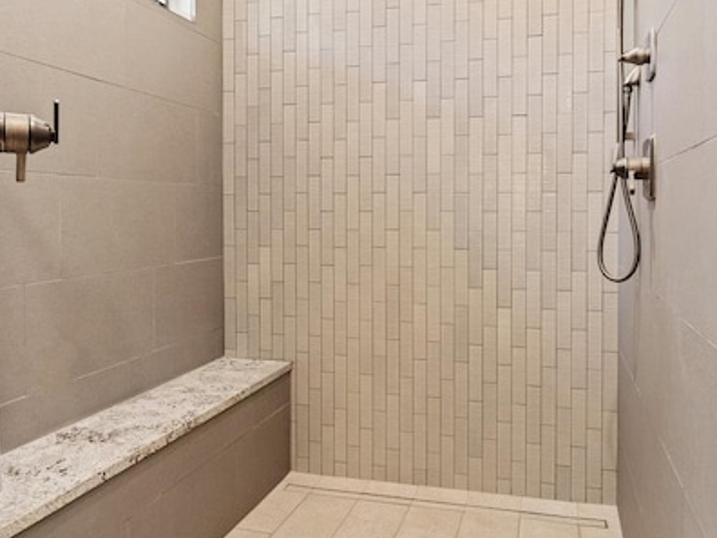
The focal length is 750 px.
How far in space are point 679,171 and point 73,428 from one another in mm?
1808

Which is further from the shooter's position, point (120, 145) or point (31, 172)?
point (120, 145)

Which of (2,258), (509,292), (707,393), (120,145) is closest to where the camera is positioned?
(707,393)

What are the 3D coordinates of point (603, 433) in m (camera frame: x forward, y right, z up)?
(2.94, 0.93, -0.62)

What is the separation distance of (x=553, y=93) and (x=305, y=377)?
1527 millimetres

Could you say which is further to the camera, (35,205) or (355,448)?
(355,448)

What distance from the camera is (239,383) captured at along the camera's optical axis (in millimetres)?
2833

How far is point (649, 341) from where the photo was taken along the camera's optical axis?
1.99 metres

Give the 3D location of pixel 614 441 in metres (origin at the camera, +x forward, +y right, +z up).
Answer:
(2.94, 0.96, -0.65)

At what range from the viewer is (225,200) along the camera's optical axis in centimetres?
322

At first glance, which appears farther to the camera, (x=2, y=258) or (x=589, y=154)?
(x=589, y=154)

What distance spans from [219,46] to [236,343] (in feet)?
4.25

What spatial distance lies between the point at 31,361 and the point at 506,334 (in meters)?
1.75

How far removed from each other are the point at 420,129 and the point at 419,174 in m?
0.18

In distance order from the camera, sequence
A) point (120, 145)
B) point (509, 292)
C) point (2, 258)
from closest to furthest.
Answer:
point (2, 258), point (120, 145), point (509, 292)

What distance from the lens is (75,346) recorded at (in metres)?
2.30

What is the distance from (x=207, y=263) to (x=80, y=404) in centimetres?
93

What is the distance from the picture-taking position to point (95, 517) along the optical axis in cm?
186

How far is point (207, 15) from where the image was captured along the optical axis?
9.97 feet

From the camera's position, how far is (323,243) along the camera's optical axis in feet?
10.3

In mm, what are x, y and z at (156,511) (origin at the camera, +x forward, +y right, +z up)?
(2153, -585, -700)

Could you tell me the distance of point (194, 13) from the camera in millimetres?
2949

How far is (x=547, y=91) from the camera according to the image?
2.87 m
